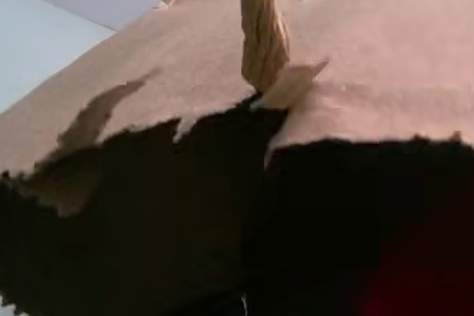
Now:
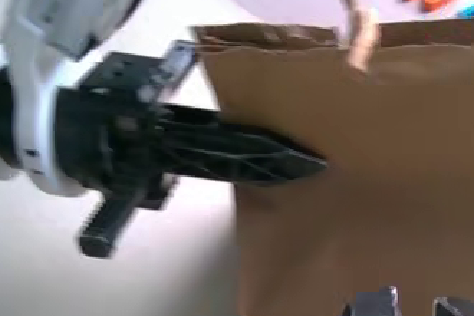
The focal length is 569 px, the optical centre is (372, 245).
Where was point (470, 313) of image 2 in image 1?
on the gripper
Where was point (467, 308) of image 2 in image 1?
on the gripper
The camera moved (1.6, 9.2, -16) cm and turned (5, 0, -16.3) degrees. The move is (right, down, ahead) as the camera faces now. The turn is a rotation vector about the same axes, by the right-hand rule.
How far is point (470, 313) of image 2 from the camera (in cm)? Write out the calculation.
Match in image 1: it moves with the camera, so can't triangulate
Depth ≈ 8.5 cm
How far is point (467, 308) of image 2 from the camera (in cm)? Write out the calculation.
Match in image 1: it moves with the camera, so can't triangulate
Depth ≈ 8.8 cm
